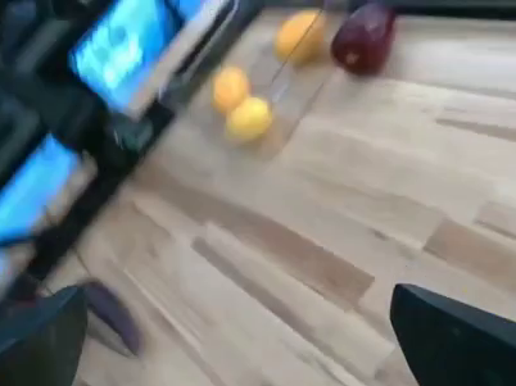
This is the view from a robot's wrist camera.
Input: need width of the yellow lemon at x=249, y=117
Answer in a sentence.
Output: To grasp the yellow lemon at x=249, y=117, the gripper must open about 6.3 cm.
Input: Range to the yellow lemon at x=249, y=117? Answer in a sentence.
Output: From the lens, the yellow lemon at x=249, y=117 is about 54.0 cm away.
